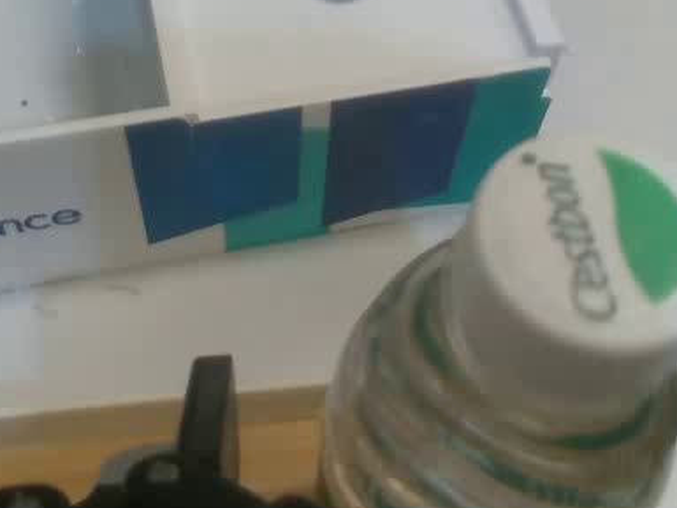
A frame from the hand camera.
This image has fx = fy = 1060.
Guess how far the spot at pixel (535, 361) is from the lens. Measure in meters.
~0.134 m
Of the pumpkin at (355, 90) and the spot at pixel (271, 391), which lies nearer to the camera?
I don't see the pumpkin anywhere in the frame.
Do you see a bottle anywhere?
yes
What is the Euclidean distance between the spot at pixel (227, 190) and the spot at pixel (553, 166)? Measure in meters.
~0.180 m
